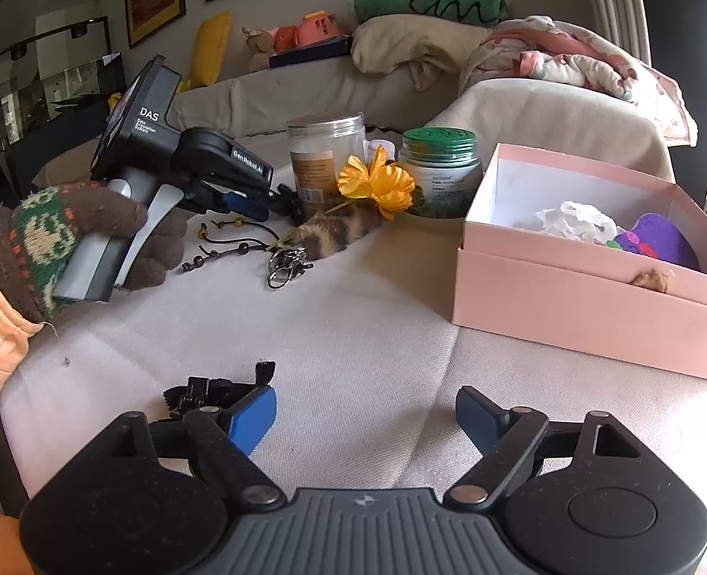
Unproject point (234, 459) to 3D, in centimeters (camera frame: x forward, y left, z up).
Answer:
(6.4, 2.5, -3.5)

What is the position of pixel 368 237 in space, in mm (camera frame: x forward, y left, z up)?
(305, -13, 44)

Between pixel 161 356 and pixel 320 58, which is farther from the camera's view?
pixel 320 58

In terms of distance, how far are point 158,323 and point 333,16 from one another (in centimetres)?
135.0

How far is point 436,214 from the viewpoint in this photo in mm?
287

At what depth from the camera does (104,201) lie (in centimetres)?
17.9

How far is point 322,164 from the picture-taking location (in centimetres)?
29.9

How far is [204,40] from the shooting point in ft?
4.261

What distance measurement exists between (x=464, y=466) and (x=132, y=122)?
0.278m

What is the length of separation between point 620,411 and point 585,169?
0.780 ft

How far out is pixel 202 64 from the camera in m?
1.345

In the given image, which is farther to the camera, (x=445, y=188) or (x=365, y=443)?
(x=445, y=188)

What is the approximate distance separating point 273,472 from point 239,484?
9.7cm

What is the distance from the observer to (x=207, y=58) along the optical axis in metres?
1.328

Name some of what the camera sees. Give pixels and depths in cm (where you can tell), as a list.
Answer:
- green-lidded jar [440, 172]: 26.9 cm
- pink box [586, 296]: 15.3 cm
- orange fabric flower [379, 181]: 26.4 cm
- worktop [360, 329]: 21.1 cm
- clear jar [324, 153]
- key rings [286, 267]

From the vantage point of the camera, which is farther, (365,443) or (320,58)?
(320,58)

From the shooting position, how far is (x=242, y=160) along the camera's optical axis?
24.9 cm

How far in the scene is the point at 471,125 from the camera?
0.384 metres
